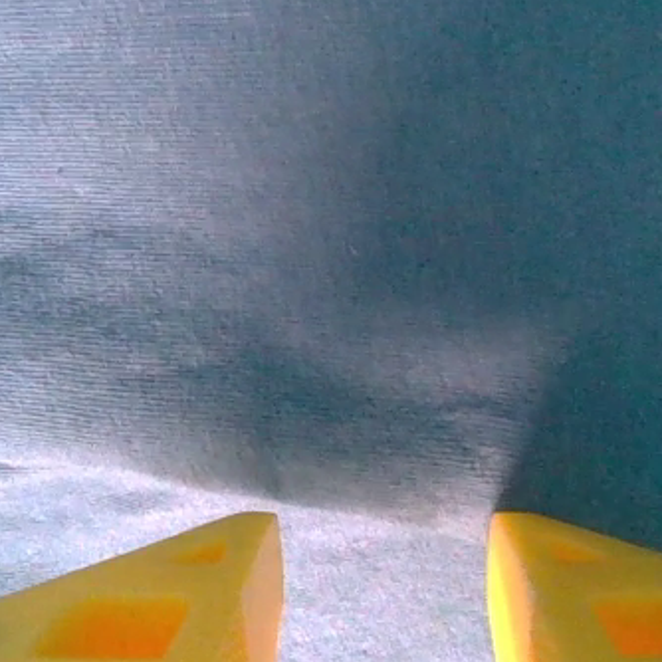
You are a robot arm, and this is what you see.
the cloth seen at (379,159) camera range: 87 millimetres.
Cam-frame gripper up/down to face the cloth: Up.
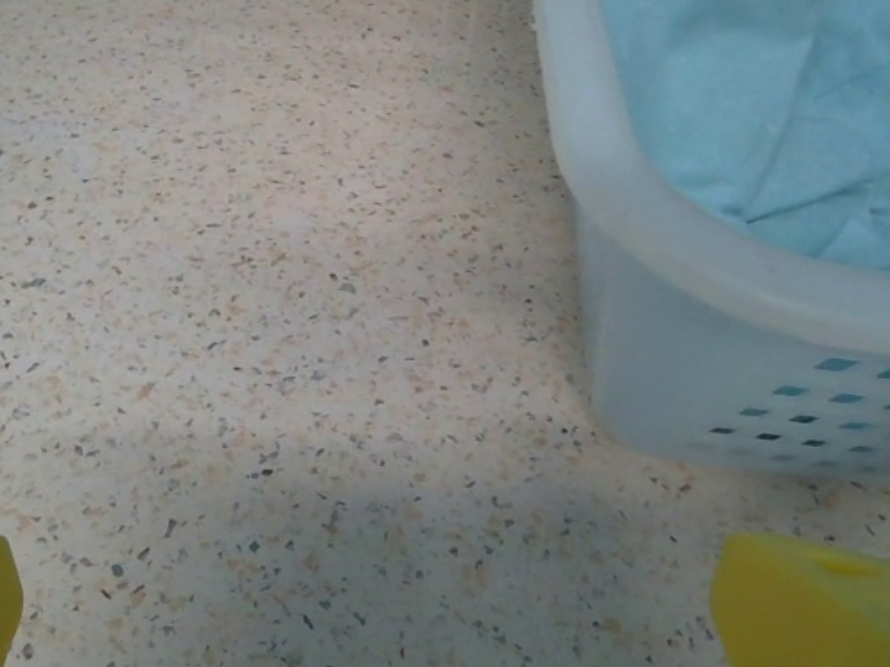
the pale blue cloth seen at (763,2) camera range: 216 millimetres.
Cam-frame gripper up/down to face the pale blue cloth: Up.
